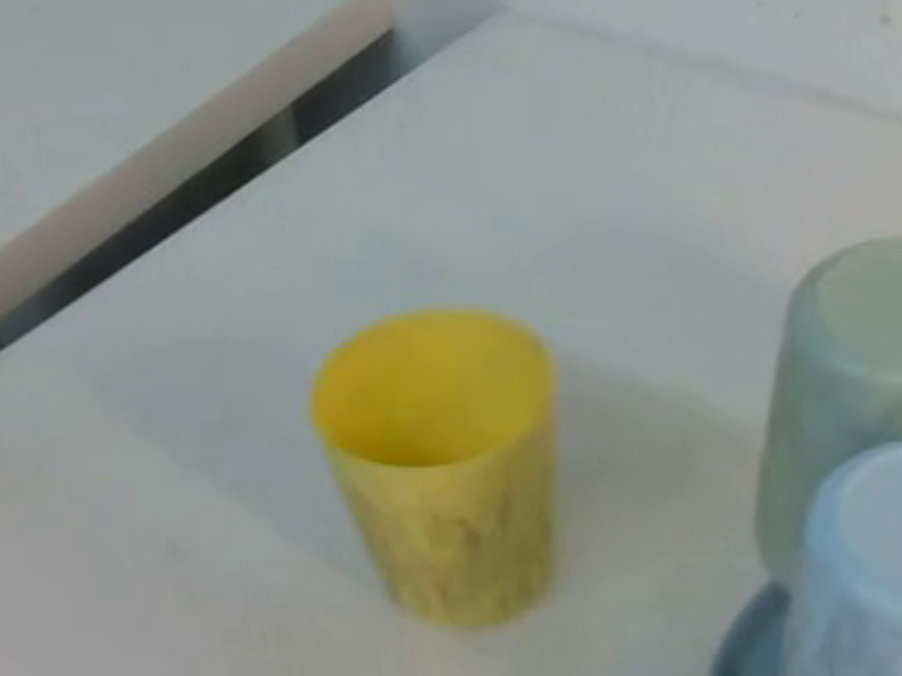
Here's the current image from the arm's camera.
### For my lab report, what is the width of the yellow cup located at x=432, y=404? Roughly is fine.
roughly 3 inches

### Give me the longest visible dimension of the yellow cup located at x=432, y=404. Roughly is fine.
Best guess, 4 inches.

